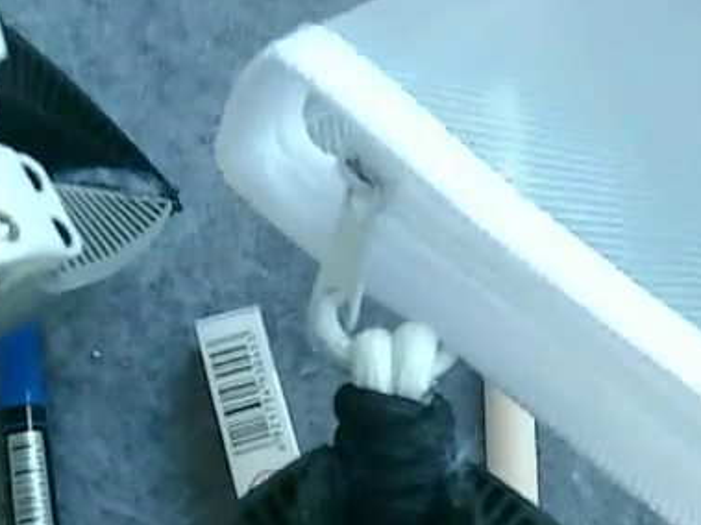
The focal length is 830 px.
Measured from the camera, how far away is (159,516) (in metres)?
0.197

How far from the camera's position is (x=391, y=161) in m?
0.112

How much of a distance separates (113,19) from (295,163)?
150 mm

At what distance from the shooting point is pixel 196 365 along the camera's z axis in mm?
213

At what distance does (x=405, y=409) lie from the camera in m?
0.114

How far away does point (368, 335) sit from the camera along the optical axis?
0.118 m

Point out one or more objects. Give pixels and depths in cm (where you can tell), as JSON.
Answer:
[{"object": "pouch", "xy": [657, 193]}, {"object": "marker", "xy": [34, 505], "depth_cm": 18.9}]

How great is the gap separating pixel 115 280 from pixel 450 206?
134 millimetres

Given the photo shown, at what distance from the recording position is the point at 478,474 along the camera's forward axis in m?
0.116

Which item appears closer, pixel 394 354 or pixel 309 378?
pixel 394 354

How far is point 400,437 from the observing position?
0.113 meters

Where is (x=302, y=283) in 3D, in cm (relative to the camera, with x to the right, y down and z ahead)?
(-1.3, 0.6, 22.2)

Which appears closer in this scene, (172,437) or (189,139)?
(172,437)

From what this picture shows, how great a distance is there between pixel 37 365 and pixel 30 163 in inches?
2.83

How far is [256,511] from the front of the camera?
108mm

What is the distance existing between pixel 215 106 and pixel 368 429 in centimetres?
15.1

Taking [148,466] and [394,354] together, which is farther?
[148,466]

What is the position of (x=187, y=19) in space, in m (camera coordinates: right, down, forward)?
(-0.047, -0.070, 0.255)
